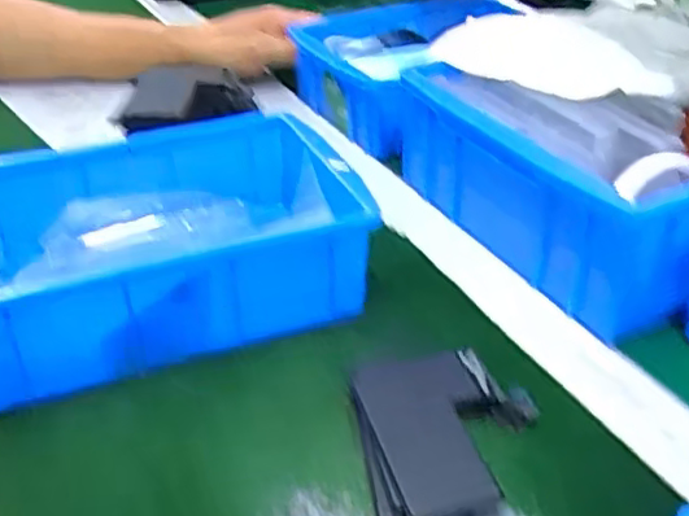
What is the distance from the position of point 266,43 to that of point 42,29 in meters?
0.19

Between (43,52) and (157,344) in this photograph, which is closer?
(157,344)

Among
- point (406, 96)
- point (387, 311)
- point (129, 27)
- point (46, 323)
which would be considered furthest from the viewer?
point (129, 27)

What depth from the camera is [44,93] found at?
2.202 ft

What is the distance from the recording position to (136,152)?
1.450 ft

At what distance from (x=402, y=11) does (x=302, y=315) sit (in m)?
0.36

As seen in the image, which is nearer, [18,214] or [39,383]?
[39,383]

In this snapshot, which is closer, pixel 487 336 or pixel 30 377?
pixel 30 377

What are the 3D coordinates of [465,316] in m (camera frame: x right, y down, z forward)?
(0.061, 0.030, 0.406)

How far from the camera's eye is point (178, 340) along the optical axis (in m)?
0.38

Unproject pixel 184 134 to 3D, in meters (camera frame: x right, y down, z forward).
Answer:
(-0.090, -0.070, 0.451)

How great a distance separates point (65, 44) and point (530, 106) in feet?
1.33

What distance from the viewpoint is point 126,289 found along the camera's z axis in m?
0.34

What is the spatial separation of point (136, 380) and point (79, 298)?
0.06m

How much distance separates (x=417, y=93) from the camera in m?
0.47

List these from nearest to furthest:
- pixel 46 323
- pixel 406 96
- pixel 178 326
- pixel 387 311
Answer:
1. pixel 46 323
2. pixel 178 326
3. pixel 387 311
4. pixel 406 96

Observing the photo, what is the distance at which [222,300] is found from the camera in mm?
369

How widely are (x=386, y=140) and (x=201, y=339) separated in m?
0.23

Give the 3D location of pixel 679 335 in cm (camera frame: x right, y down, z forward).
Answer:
(16.9, 3.9, 39.9)

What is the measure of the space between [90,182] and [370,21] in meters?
0.30

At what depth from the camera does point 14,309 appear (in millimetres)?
324

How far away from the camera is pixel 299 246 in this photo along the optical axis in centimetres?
36.3

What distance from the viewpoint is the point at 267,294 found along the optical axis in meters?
0.38
